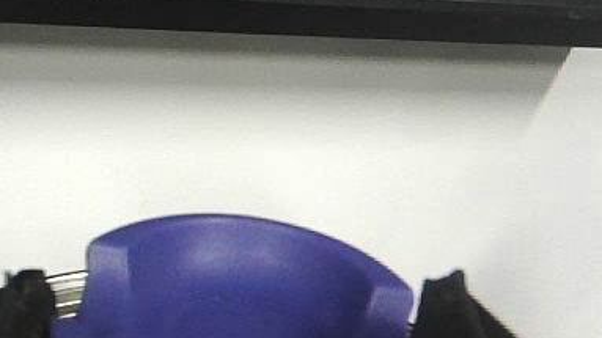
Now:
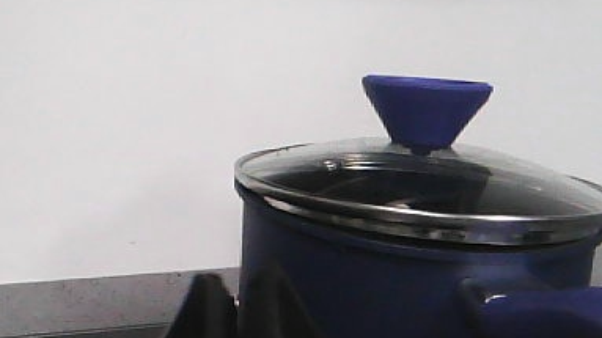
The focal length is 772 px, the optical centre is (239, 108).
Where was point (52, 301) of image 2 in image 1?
out of view
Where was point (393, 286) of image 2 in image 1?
out of view
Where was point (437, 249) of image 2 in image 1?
out of view
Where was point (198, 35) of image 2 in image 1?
[165, 205]
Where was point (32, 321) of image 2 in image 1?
out of view
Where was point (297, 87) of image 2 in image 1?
hidden
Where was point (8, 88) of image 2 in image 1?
out of view
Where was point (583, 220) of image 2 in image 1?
out of view
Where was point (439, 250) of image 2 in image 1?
out of view
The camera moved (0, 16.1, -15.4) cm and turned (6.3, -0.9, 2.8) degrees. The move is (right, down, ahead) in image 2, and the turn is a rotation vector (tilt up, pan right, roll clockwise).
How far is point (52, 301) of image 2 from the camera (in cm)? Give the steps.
Match in image 1: out of view, so can't triangulate
Estimated depth: about 55.6 cm
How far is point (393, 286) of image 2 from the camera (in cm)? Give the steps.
Match in image 1: out of view, so can't triangulate
Estimated depth: about 29.1 cm
